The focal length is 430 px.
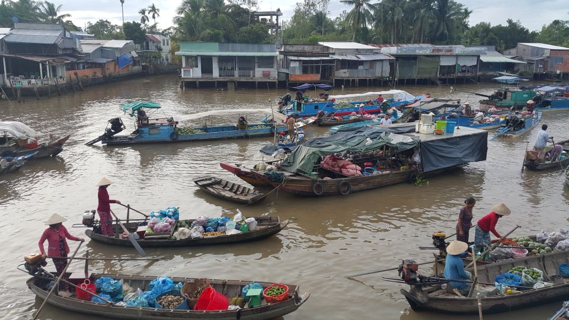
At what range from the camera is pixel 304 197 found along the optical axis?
1343cm

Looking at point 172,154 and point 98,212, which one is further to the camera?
point 172,154

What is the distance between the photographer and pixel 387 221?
11.8 meters

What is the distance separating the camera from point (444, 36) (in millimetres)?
54469

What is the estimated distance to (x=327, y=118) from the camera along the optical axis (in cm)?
2486

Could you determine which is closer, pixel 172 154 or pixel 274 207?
pixel 274 207

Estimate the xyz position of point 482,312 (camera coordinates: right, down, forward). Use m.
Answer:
(3.44, 2.65, 7.41)

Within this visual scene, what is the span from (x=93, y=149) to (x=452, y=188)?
15.5 metres

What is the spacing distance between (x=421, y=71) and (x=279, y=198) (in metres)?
36.2

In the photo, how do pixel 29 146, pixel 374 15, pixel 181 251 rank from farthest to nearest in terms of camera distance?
pixel 374 15 → pixel 29 146 → pixel 181 251

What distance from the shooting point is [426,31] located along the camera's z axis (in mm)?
52531

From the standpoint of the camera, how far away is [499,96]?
28.8 m

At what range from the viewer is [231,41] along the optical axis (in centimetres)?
4844

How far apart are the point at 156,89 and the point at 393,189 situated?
3376cm

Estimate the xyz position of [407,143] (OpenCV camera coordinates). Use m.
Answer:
(4.02, -0.55, 13.91)

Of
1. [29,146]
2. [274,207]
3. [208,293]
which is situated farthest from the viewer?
[29,146]

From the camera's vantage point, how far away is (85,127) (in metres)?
24.2

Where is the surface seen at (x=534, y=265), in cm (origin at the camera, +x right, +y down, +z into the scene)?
(490, 208, 835)

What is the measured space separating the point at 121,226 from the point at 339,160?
697 centimetres

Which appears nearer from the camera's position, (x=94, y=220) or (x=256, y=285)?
(x=256, y=285)

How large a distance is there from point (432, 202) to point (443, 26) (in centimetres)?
4634

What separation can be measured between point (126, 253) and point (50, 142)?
10140 millimetres

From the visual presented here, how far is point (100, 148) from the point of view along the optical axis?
65.1 feet
